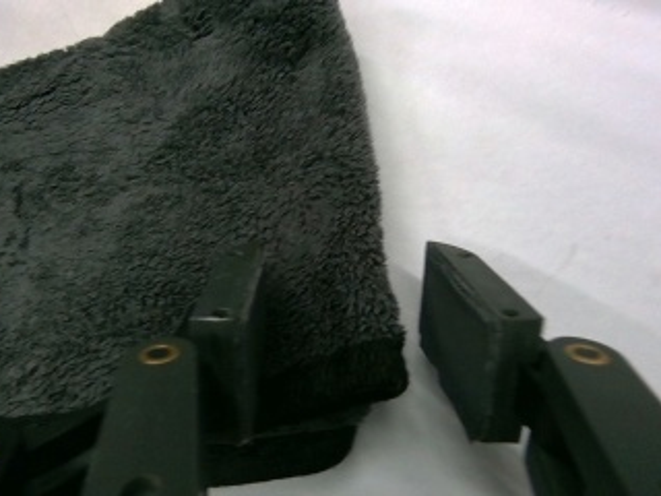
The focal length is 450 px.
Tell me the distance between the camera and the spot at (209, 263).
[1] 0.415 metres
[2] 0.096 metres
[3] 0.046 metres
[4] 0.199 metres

[2] 0.096 metres

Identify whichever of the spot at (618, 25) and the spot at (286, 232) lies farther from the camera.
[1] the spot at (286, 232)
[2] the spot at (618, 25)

[2] the spot at (618, 25)

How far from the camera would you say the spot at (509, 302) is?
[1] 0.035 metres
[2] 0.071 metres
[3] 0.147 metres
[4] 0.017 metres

[2] 0.071 metres

